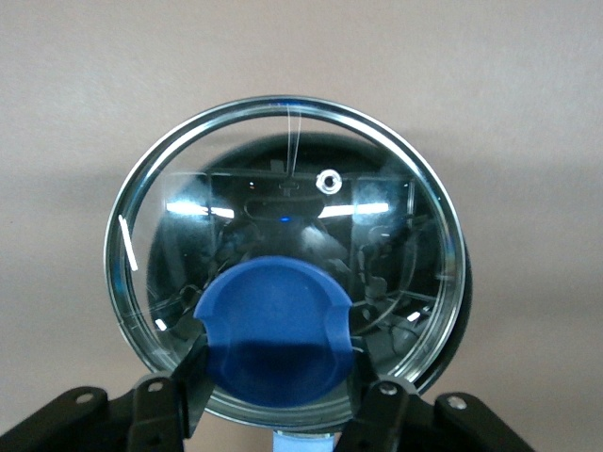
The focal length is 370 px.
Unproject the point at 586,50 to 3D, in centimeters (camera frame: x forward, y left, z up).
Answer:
(23.1, -18.0, 11.5)

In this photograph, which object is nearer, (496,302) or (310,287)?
(310,287)

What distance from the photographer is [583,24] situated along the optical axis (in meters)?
0.23

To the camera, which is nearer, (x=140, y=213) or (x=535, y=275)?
(x=140, y=213)

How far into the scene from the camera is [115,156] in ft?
0.86

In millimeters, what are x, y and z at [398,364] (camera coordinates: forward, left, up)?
(183, -47, -68)

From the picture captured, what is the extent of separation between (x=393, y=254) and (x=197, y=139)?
10.7 centimetres

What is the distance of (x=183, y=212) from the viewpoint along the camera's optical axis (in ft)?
0.57

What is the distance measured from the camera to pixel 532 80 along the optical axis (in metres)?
0.24

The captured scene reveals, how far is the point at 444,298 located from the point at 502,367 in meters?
0.16

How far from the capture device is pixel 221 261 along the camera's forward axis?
7.02 inches

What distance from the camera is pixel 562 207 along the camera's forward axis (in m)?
0.26

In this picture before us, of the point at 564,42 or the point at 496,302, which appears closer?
the point at 564,42

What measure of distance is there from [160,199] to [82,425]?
101mm

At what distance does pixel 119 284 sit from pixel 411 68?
218mm

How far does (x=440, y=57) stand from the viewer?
0.776ft

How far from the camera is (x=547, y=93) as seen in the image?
0.24m
